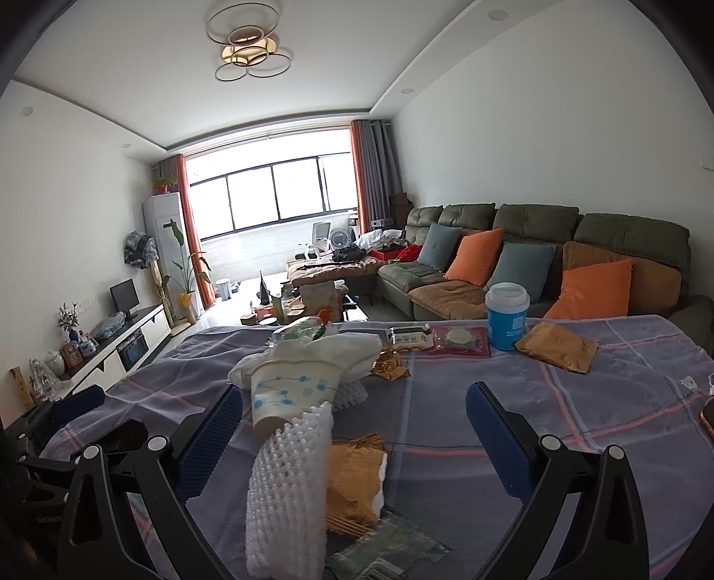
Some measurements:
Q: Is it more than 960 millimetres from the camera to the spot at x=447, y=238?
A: Yes
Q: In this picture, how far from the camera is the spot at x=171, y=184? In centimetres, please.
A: 282.3 centimetres or so.
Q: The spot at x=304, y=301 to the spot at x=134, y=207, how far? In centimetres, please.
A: ~304.2 centimetres
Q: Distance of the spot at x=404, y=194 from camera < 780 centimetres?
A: Yes
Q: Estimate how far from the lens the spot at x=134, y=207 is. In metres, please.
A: 2.446 metres, roughly.
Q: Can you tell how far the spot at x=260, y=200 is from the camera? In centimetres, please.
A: 438.6 centimetres from the camera.
